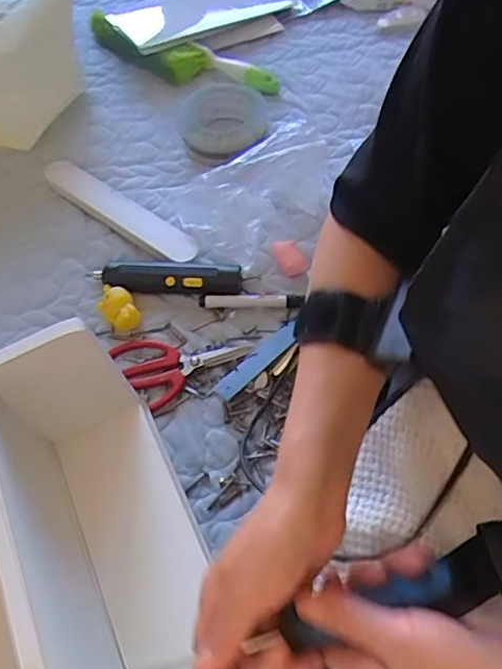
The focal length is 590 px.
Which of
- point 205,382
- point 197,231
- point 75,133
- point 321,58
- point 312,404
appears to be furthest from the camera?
point 321,58

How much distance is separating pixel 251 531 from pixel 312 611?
0.188ft

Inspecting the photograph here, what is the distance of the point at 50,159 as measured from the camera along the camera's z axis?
2.540ft

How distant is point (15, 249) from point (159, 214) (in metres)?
0.18

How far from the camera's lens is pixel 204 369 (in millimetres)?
626

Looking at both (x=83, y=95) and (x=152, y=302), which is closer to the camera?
(x=152, y=302)

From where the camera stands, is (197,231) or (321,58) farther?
(321,58)

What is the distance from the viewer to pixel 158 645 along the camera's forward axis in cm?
49.0

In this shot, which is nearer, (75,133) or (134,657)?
(134,657)

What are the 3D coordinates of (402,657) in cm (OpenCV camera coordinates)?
(7.3, 15.5, 29.0)

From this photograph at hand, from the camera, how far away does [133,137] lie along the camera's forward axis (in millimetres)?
817

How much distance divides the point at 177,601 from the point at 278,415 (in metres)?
0.19

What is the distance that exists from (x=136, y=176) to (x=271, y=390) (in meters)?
0.36

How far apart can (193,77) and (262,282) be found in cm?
38.9

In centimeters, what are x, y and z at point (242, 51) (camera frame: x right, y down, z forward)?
(-1.4, -44.5, 91.4)

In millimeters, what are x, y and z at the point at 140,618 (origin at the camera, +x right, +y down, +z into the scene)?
(-92, 235, 495)

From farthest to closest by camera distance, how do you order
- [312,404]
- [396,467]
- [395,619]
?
[396,467] > [312,404] > [395,619]

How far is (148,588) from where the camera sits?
0.51 metres

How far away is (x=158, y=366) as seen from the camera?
24.90 inches

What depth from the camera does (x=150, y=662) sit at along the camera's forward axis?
48.2cm

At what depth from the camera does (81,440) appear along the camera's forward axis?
502 mm

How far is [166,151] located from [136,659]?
1.997 ft

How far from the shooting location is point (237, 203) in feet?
2.25
